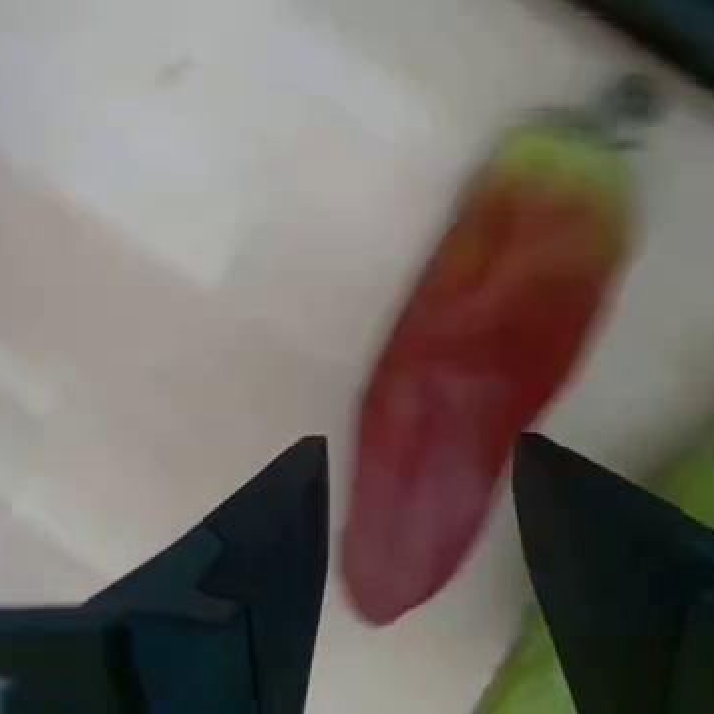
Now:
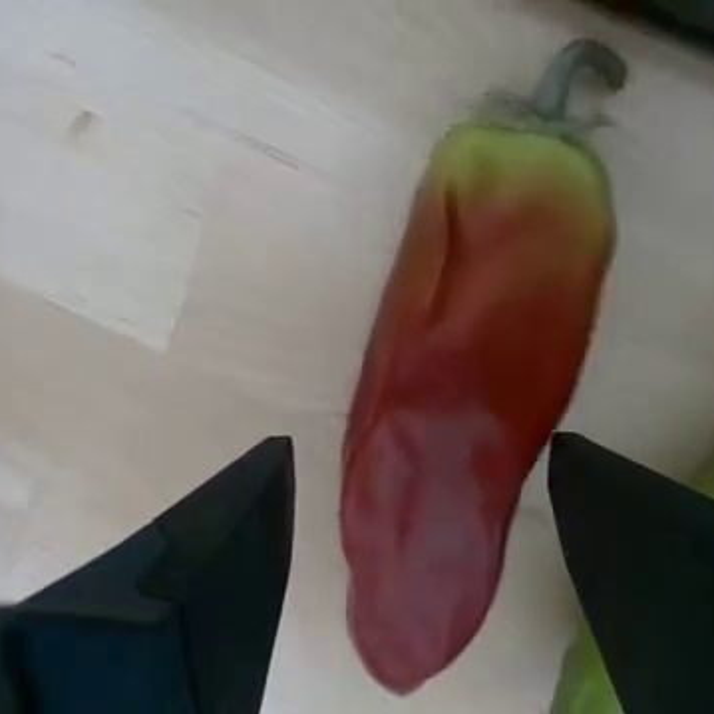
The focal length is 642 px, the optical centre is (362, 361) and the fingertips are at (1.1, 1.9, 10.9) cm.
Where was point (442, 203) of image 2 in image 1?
[500, 188]
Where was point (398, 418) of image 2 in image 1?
[421, 368]
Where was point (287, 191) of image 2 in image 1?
[351, 166]
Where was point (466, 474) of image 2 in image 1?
[473, 428]
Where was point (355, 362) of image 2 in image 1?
[382, 324]
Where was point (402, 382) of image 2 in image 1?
[432, 337]
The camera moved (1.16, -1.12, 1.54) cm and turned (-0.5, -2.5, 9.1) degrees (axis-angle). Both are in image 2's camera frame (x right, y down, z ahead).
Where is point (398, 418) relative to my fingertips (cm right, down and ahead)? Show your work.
Match in image 1: (421, 368)
Lens distortion: small
Without the rotation = (421, 368) rotated by (0.5, 2.5, -9.1) degrees = (449, 351)
Parallax in y = 351 - 418 = -67 px
Pixels from centre = 351 - 361 = -10 px
Depth = (focal length × move down - pixels from centre × move ahead) / parallax = (642 × (-1.12) - (-10) × 1.54) / (-67) = (-719.04 - (-15.4)) / (-67) = -703.64 / (-67) = 10.5 cm
Right of the camera = (x - centre x) × depth / focal length = (398 - 362) × 10.5 / 642 = 0.6 cm
Down from the camera = (y - centre y) × depth / focal length = (418 - 361) × 10.5 / 642 = 0.9 cm
Offset = (right, down, depth) - fingertips = (0.6, 0.9, 10.5) - (1.1, 1.9, 10.9) = (-0.5, -1.0, -0.4) cm
Between the fingers? yes
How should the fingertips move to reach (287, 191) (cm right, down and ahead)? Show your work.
Match in image 1: (351, 166)
Lens distortion: small
Without the rotation = (351, 166) rotated by (0.5, 2.5, -9.1) degrees = (348, 162)
Parallax in x = 348 - 287 = 61 px
Pixels from centre = 348 - 362 = -14 px
Depth = (focal length × move right - pixels from centre × move ahead) / parallax = (642 × 1.16 - (-14) × 1.54) / 61 = (744.72 - (-21.56)) / 61 = 766.28 / 61 = 12.6 cm
Right of the camera = (x - centre x) × depth / focal length = (287 - 362) × 12.6 / 642 = -1.5 cm
Down from the camera = (y - centre y) × depth / focal length = (191 - 361) × 12.6 / 642 = -3.3 cm
Offset = (right, down, depth) - fingertips = (-1.5, -3.3, 12.6) - (1.1, 1.9, 10.9) = (-2.6, -5.2, 1.7) cm
Between the fingers? no
